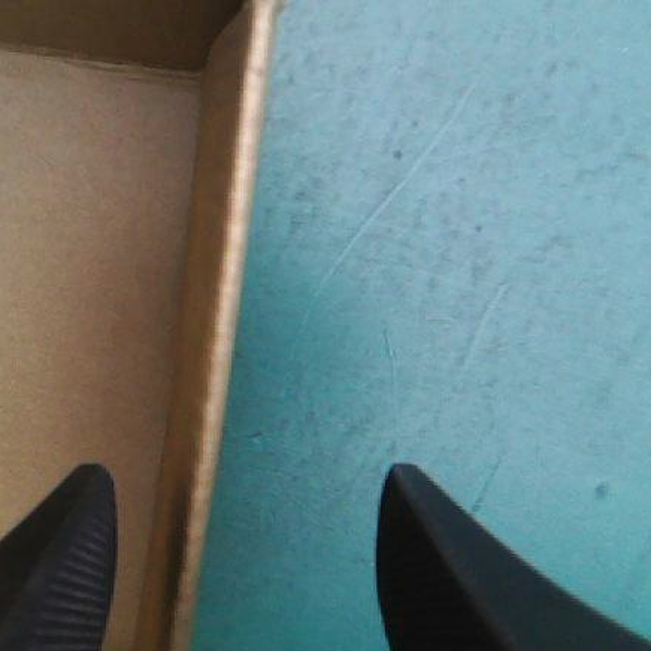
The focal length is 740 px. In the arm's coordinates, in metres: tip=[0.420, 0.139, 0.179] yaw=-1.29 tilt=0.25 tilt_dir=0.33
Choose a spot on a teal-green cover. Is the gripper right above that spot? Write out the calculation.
Teal-green cover: at (475, 269)
Spot straight below the gripper: (242, 396)
Error right in the picture ~ 0.065 m
Error up in the picture ~ 0.038 m
Picture right, in the arm's axes = (cos(yaw), sin(yaw)) = (cos(-1.29), sin(-1.29)) = (0.277, -0.961)
Picture up, in the arm's axes = (-sin(yaw), cos(yaw)) = (0.961, 0.277)
Move = error right * picture right + error up * picture up = 0.065 * (0.277, -0.961) + 0.038 * (0.961, 0.277) = (0.055, -0.052) m
Target = tip + move = (0.420, 0.139) + (0.055, -0.052) = (0.475, 0.087) m
Length of the move = sqrt(0.055**2 + (-0.052)**2) = 0.076 m
Lined up (within 0.02 m)? 0.076 >= 0.02, so no
